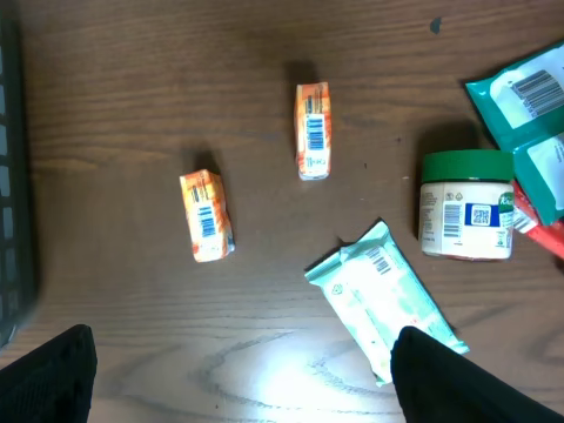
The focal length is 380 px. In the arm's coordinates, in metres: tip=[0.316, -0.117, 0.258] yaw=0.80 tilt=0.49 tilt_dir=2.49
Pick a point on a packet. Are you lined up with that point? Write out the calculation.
Packet: pixel (376, 295)
Spot straight below the gripper: (256, 257)
Error right in the picture ≈ 0.105 m
Error up in the picture ≈ -0.029 m
Picture right, in the arm's axes = (cos(yaw), sin(yaw)) = (cos(0.80), sin(0.80)) = (0.697, 0.717)
Picture up, in the arm's axes = (-sin(yaw), cos(yaw)) = (-0.717, 0.697)
Move = error right · picture right + error up · picture up = 0.105 · (0.697, 0.717) + (-0.029) · (-0.717, 0.697) = (0.094, 0.055) m
Goal = tip + move = (0.316, -0.117) + (0.094, 0.055) = (0.410, -0.062) m
Length of the move = √(0.094² + 0.055²) = 0.109 m
Lined up (within 0.02 m)? 0.109 ≥ 0.02, so no
